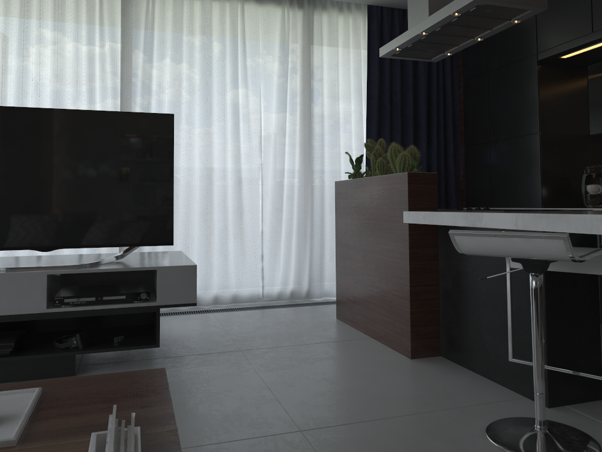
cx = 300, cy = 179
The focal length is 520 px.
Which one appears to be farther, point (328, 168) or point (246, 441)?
point (328, 168)

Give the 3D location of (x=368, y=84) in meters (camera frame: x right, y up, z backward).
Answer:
(0.59, 0.83, -4.55)

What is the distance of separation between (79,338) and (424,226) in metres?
1.78

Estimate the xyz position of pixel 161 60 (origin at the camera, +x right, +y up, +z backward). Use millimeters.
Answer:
(-1090, 934, -4070)

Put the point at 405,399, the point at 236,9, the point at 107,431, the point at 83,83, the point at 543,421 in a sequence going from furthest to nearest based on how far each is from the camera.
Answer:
1. the point at 236,9
2. the point at 83,83
3. the point at 405,399
4. the point at 543,421
5. the point at 107,431

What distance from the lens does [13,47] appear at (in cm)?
383

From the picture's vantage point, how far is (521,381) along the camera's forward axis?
7.07 feet

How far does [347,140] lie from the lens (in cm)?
454

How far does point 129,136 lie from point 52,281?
0.81 m

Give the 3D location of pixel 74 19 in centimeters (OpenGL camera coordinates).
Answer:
(-171, 121, -394)

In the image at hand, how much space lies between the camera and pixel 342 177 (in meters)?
4.54

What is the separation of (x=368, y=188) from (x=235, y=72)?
168 cm

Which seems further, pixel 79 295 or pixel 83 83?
pixel 83 83

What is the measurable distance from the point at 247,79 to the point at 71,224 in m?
2.10

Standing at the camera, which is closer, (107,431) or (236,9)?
(107,431)

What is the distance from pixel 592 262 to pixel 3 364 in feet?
8.16

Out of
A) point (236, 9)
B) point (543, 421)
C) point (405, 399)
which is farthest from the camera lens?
point (236, 9)

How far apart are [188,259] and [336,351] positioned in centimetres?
95

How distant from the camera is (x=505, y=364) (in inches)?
88.6

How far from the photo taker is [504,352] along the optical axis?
226cm

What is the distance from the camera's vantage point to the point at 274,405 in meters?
2.07

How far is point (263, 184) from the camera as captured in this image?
14.0 ft

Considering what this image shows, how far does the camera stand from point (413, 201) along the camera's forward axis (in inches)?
107
